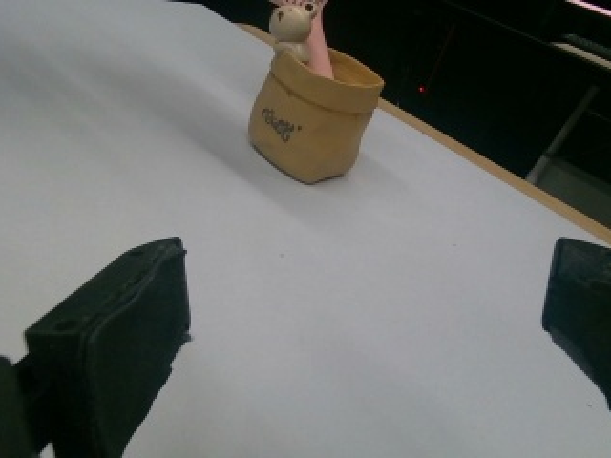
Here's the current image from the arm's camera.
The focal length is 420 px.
Between point column 153, row 365 and point column 371, row 102, the one closer to the camera is point column 153, row 365.
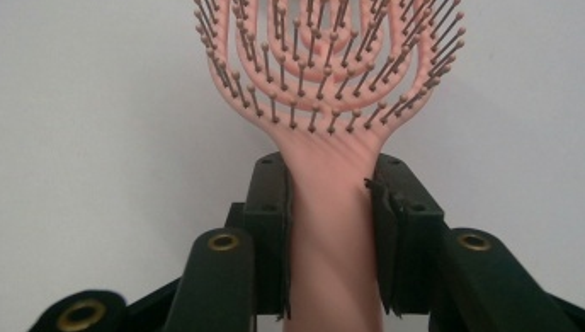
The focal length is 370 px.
Between point column 325, row 91 and point column 579, row 14, the one closer to the camera is point column 325, row 91.
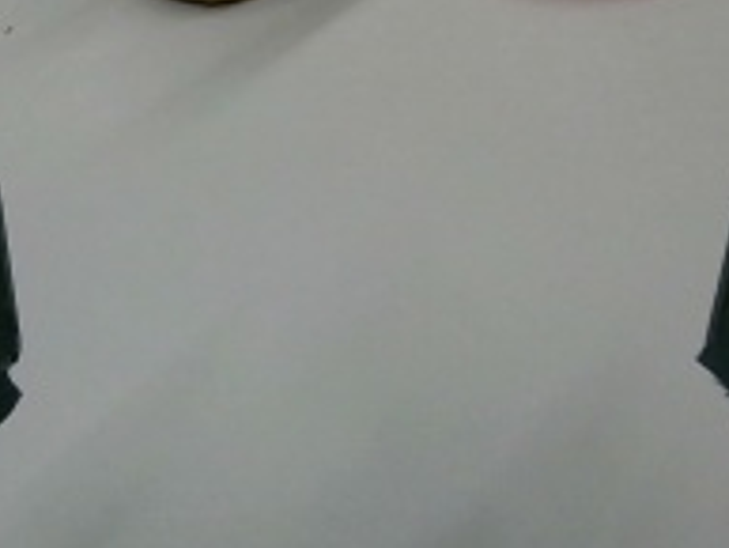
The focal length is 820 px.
Between point column 715, row 500 and point column 644, row 221, the one closer to the camera is point column 715, row 500.
